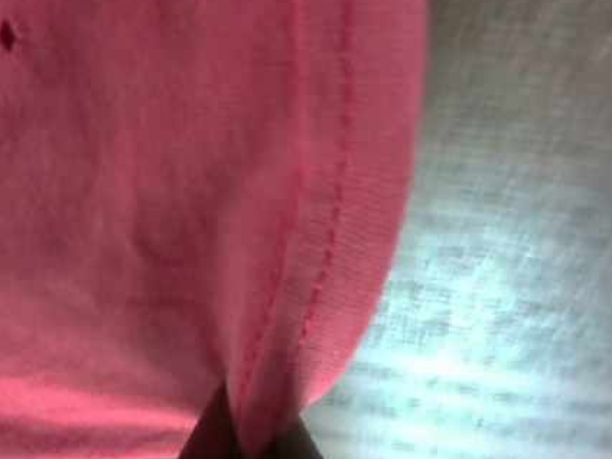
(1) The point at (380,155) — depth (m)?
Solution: roughly 0.069 metres
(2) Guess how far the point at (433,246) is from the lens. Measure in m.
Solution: roughly 0.078 metres
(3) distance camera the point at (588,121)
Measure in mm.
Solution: roughly 70 millimetres
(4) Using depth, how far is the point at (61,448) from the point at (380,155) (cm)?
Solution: roughly 9.6 centimetres
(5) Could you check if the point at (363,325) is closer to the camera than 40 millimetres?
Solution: no
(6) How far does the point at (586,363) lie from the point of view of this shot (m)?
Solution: roughly 0.093 metres
